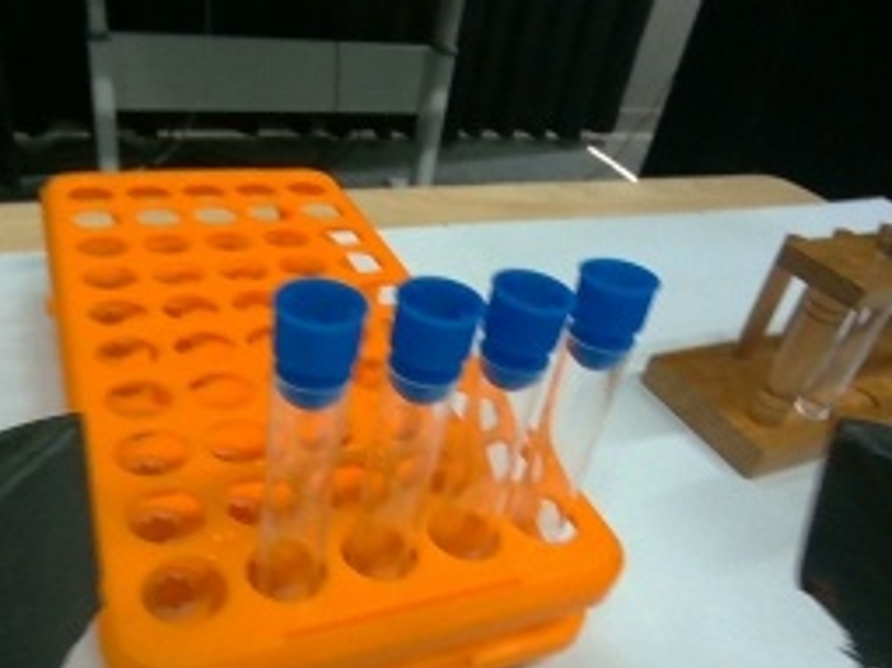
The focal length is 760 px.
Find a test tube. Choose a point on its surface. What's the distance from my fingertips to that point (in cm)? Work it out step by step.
Where the fingertips would meet: at (447, 464), depth ≈ 11.2 cm
Test tube: at (320, 306), depth ≈ 13.2 cm
Forward = object depth - fingertip depth = 13.2 - 11.2 = 2.0 cm
Right of the fingertips ≈ -2.0 cm
Down from the fingertips ≈ -2.6 cm
Total distance = √(forward² + right² + down²) = √(2.0² + (-2.0)² + (-2.6)²) = 3.8 cm
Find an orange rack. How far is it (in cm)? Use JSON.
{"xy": [236, 666], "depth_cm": 15.2}
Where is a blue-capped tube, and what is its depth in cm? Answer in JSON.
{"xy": [529, 306], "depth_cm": 14.0}
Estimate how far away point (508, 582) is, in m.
0.18
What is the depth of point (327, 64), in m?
1.65
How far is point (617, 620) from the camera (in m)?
0.23
